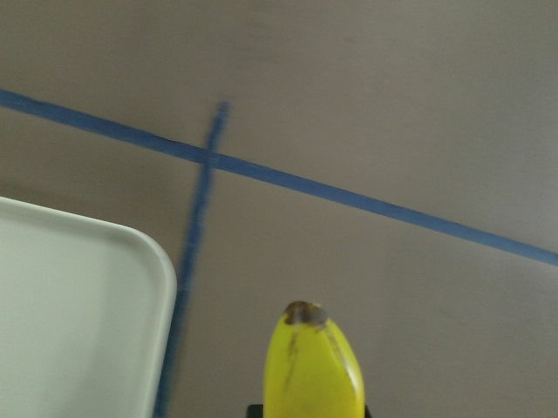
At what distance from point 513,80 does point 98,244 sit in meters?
0.329

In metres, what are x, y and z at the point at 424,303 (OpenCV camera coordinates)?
(0.106, 0.068, 0.296)

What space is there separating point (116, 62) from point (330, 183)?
0.156 metres

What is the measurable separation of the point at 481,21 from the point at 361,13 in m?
0.103

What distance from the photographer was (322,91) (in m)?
0.280

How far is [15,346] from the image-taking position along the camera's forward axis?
0.228 metres

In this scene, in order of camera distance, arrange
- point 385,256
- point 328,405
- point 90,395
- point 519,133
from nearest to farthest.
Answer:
1. point 328,405
2. point 90,395
3. point 385,256
4. point 519,133

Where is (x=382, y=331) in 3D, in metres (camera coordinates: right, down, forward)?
(0.073, 0.085, 0.287)

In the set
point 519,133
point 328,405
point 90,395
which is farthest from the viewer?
point 519,133

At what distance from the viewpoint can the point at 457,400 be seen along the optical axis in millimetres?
301

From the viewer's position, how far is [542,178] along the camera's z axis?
1.070 ft

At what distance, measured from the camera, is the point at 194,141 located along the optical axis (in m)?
0.258

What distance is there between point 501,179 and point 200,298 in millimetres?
244

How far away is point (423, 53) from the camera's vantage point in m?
0.301

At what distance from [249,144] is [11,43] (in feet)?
0.490

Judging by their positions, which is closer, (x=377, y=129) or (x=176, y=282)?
(x=176, y=282)

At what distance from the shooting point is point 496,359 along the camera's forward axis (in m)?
0.311

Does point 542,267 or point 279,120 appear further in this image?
point 542,267

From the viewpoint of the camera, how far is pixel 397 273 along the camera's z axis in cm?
29.2

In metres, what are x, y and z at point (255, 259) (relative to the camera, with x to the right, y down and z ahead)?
(-0.016, 0.032, 0.266)

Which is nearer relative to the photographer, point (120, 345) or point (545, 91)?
point (120, 345)

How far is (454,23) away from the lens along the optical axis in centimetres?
30.9

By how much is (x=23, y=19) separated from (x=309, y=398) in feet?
0.844
